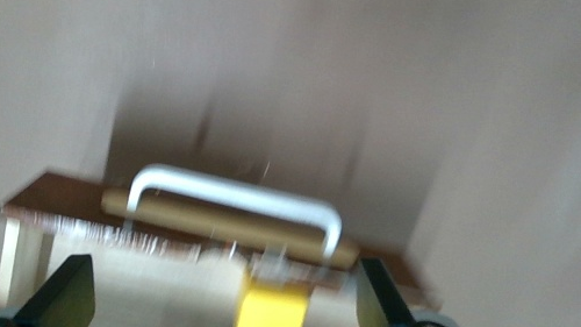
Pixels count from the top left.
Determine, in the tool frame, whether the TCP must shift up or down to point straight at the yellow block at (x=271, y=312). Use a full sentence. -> For pointing at the yellow block at (x=271, y=312), the required vertical shift in the gripper's own frame is down.
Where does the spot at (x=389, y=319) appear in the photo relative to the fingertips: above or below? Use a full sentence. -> The spot at (x=389, y=319) appears below the fingertips in the photo.
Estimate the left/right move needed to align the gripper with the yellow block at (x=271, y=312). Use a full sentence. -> The left/right displacement of the yellow block at (x=271, y=312) relative to the tool tip is 2.3cm right.
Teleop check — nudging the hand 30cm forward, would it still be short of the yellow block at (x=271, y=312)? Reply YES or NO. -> NO
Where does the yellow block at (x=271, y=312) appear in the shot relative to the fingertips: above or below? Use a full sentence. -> In the shot, the yellow block at (x=271, y=312) is below the fingertips.
